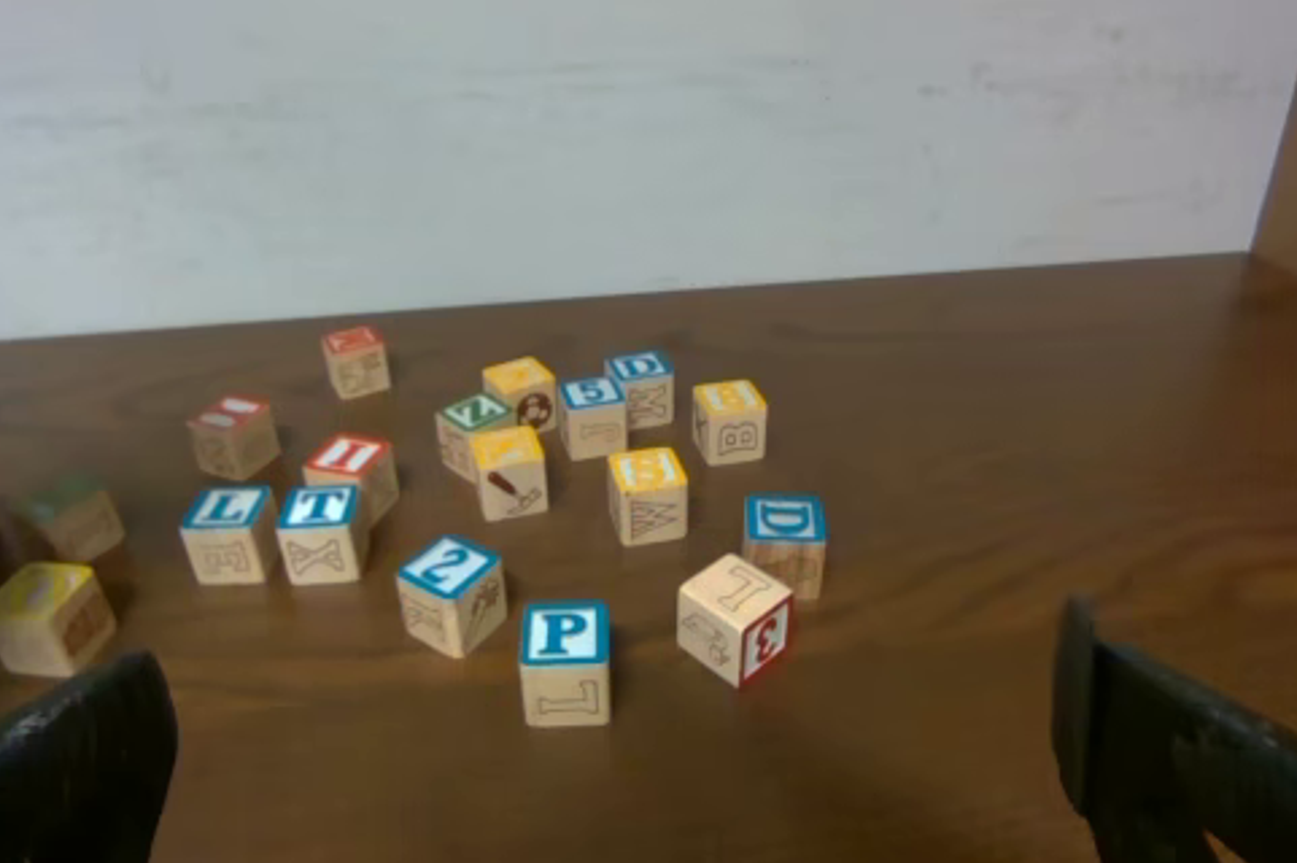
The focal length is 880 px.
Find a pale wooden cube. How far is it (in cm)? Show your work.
Location: (564, 632)
Opposite edges: (566, 602), (566, 724)
Size in pixels = 724 − 602 = 122 px
Real size ≈ 4.1 cm
Depth = focal length × real size / size in pixels = 880 × 4.1 / 122 = 29.6 cm
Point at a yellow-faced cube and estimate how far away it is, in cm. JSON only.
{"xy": [49, 621], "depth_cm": 31.3}
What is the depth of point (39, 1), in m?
0.503
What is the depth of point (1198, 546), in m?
0.372
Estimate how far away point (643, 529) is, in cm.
38.4
